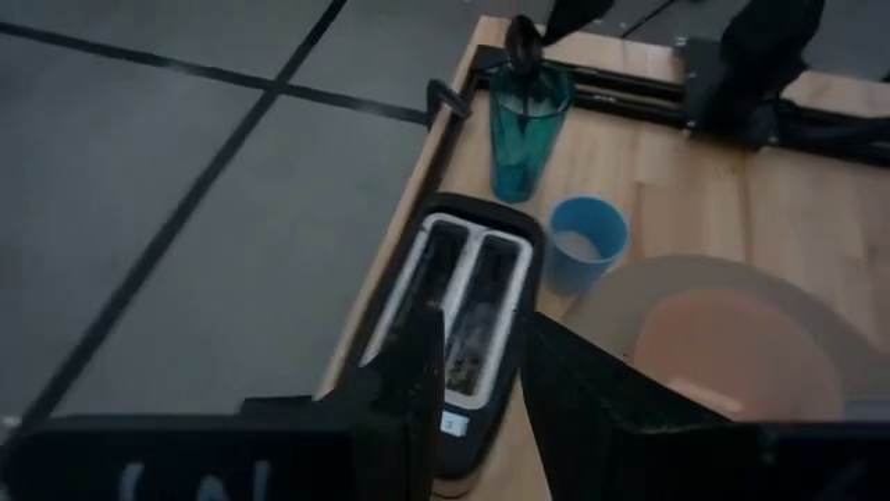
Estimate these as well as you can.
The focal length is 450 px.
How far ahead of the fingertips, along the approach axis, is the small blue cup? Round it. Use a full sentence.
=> Depth-wise, along the approach, the small blue cup lies in front of the fingers by 0.37 meters.
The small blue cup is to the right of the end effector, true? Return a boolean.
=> True
